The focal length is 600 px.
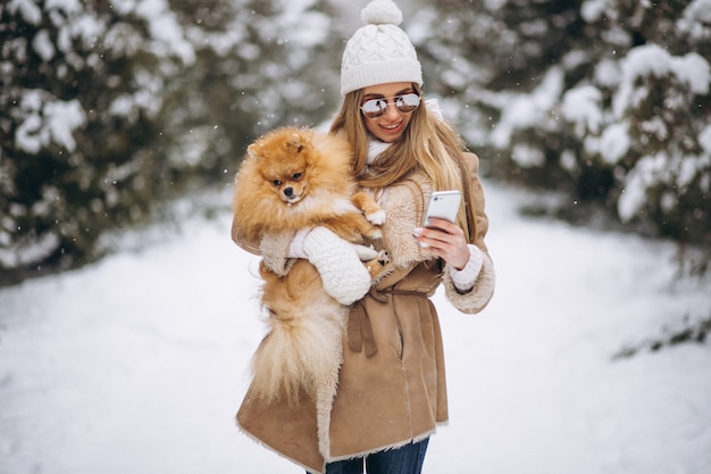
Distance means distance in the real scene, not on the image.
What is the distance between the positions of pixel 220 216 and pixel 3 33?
414cm

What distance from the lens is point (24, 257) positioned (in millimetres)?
7445

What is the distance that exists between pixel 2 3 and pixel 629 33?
698cm

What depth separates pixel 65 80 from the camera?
6910 millimetres

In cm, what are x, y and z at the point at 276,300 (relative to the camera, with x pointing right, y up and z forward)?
(-27, -22, 208)

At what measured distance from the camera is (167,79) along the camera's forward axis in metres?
7.89

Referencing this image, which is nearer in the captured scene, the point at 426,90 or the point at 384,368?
the point at 384,368

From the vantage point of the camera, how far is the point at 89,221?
23.9 feet

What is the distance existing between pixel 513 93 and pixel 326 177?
23.7ft

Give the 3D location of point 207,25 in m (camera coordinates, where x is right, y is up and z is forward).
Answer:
(-2.16, 3.08, 8.83)

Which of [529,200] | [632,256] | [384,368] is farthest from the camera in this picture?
[529,200]

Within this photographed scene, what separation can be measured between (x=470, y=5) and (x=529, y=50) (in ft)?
3.58

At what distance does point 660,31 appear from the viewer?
230 inches

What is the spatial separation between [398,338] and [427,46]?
26.8ft

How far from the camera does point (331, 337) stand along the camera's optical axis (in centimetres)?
204

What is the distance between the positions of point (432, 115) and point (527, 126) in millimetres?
6045

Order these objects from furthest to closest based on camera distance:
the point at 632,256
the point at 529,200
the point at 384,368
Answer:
the point at 529,200 > the point at 632,256 > the point at 384,368

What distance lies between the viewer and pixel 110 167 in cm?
741

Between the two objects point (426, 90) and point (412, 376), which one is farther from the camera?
point (426, 90)

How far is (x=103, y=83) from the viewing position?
7.21 m

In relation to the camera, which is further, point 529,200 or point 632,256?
point 529,200

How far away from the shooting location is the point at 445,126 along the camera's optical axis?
2.32 metres

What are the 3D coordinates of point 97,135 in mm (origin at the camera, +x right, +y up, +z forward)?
(-3125, 1223, 7316)
